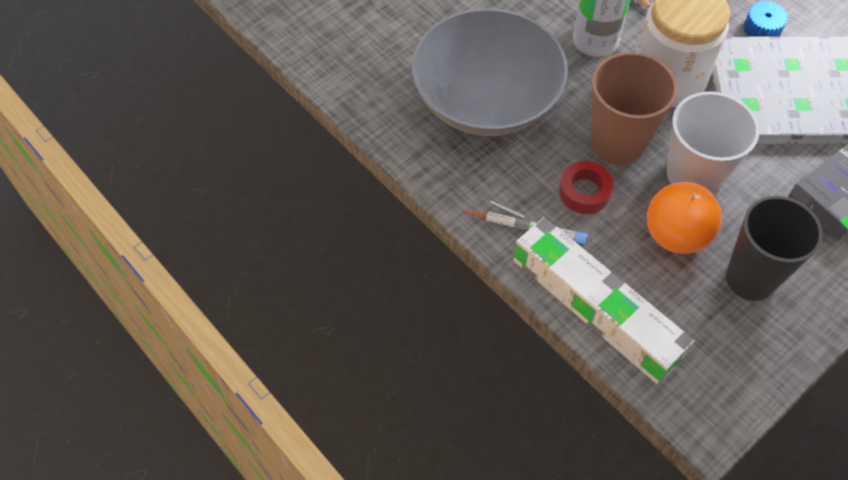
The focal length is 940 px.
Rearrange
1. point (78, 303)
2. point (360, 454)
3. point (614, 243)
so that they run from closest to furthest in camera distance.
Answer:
point (614, 243), point (360, 454), point (78, 303)

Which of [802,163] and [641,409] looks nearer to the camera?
[641,409]

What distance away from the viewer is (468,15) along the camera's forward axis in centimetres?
104.1

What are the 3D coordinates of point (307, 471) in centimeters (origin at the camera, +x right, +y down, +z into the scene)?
(-8.4, 16.7, 67.7)

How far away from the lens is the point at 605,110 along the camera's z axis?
36.53 inches

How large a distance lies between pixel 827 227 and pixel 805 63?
8.16 inches

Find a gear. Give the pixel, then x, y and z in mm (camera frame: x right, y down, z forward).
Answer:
(765,20), at (391, -251, 1077)

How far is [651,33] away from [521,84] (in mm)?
155

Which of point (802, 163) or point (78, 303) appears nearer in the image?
point (802, 163)

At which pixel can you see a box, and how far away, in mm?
(602, 300), 879 mm

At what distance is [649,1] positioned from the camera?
112.4cm

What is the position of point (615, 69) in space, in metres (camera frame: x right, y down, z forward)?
(0.197, -0.175, 0.968)

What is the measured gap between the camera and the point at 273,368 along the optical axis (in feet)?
5.041

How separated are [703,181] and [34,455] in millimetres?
1101

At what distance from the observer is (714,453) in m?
0.847

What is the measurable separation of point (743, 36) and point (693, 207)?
30.5cm

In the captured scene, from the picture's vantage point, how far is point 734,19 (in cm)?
110.9

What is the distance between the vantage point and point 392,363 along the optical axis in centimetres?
154.0

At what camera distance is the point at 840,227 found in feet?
3.097
